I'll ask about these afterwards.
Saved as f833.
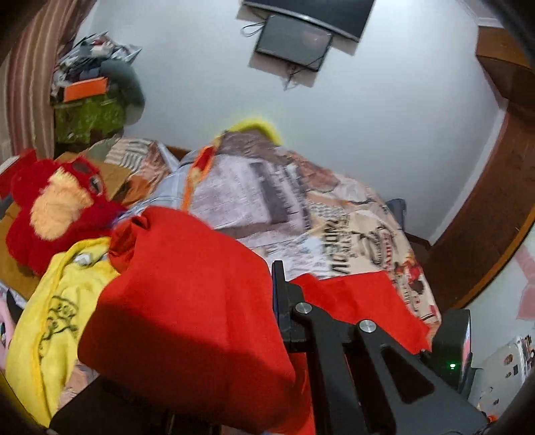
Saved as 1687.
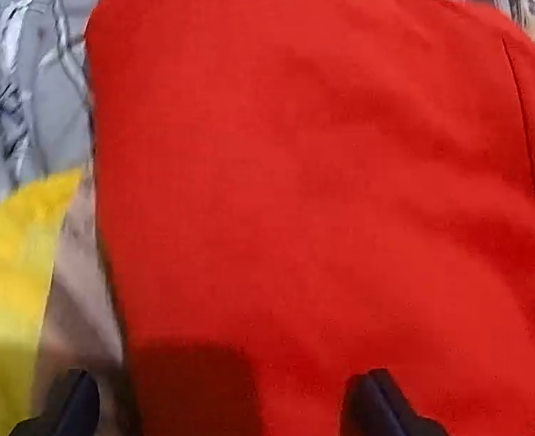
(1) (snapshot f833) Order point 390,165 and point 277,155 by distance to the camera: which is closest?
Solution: Point 277,155
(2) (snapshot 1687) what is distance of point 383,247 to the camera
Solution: 12.9 cm
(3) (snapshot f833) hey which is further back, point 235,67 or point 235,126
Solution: Point 235,126
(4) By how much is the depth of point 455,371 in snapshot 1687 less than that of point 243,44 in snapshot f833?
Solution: 78.7 cm
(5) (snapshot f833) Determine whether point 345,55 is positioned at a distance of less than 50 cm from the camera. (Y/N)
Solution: N
